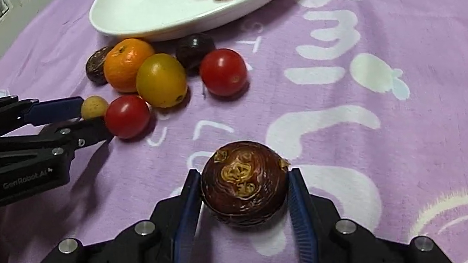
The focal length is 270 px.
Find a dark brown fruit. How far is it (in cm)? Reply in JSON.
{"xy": [244, 179], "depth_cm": 10.7}
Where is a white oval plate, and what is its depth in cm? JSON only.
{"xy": [127, 9], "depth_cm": 28.9}
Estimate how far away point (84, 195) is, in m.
0.153
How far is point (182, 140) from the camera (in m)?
0.167
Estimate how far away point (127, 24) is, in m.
0.266
